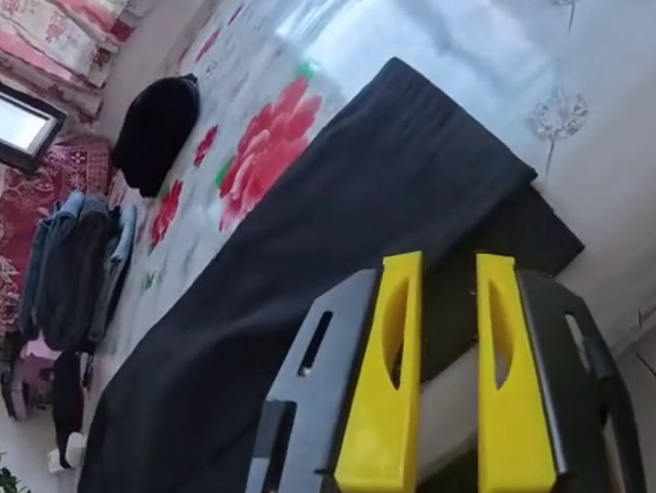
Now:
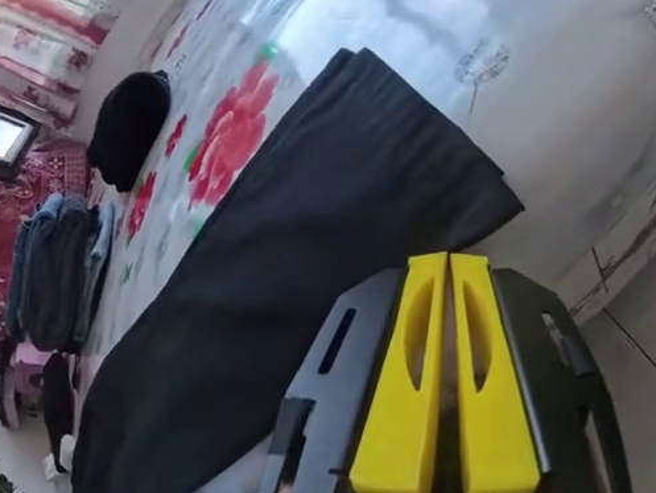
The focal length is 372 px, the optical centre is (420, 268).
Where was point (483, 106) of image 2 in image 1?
[561, 165]
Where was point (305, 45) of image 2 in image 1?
[348, 66]
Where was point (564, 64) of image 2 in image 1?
[646, 125]
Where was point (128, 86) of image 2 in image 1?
[157, 91]
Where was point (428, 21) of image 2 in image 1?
[491, 59]
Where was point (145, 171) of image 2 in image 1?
[171, 178]
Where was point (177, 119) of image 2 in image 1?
[207, 128]
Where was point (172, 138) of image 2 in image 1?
[201, 147]
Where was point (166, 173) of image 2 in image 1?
[194, 184]
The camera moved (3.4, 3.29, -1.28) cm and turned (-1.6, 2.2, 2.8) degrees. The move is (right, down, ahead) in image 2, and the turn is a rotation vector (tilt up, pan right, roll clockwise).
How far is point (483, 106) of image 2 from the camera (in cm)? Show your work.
In image 1: (561, 165)
Lens distortion: too large to triangulate
Estimated depth ≈ 23.4 cm
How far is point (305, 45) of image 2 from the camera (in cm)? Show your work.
In image 1: (348, 66)
Lens distortion: too large to triangulate
Estimated depth ≈ 40.5 cm
